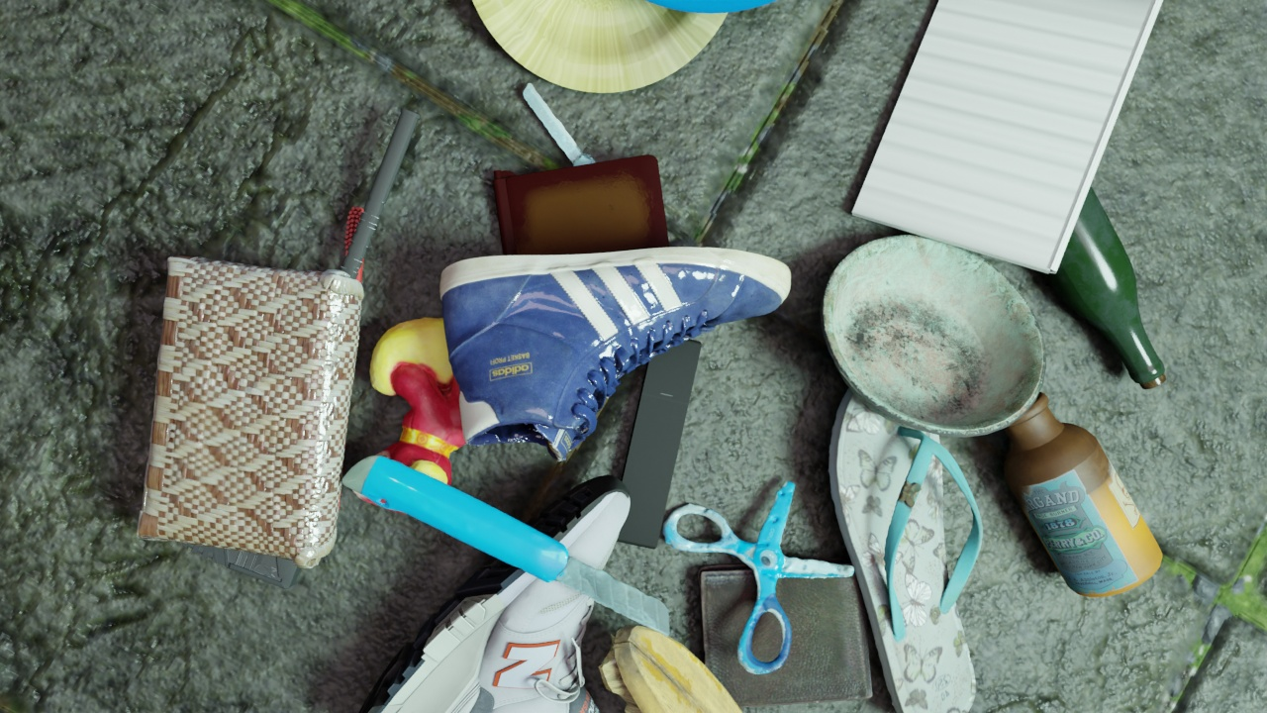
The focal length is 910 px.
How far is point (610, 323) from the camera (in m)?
0.53
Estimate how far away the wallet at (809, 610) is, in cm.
64.7
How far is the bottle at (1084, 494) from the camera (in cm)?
65.0
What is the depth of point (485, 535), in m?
0.54
